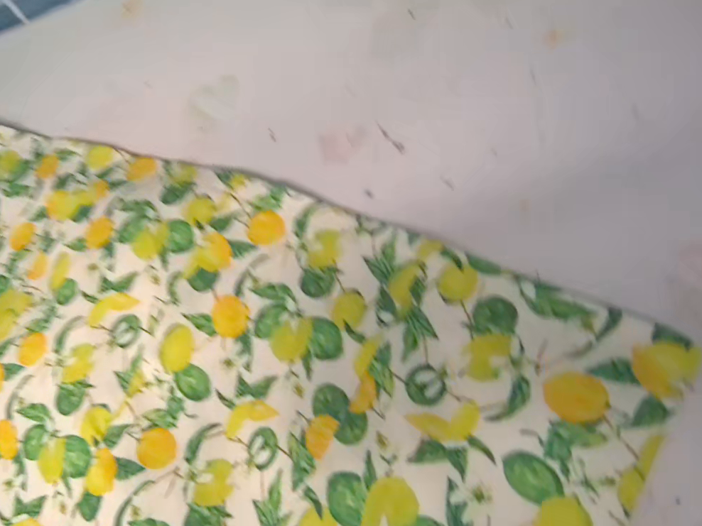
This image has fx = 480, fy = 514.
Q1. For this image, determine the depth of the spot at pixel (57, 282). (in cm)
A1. around 29.8 cm

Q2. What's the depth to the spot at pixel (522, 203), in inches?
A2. around 10.7 in

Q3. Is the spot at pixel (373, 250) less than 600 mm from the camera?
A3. yep

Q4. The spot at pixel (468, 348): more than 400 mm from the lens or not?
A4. nope

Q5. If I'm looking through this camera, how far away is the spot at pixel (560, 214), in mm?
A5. around 266 mm

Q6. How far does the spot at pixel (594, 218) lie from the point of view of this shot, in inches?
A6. around 10.3 in

